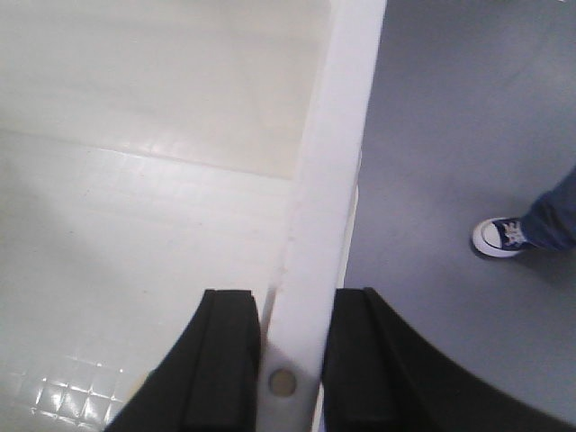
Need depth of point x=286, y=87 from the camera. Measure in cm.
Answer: 24.6
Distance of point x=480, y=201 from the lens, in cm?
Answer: 103.0
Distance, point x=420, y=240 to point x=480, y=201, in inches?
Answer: 6.5
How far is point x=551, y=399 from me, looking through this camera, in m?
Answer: 0.978
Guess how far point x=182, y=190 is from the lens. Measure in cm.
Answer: 35.2
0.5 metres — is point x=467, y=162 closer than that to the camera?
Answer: No
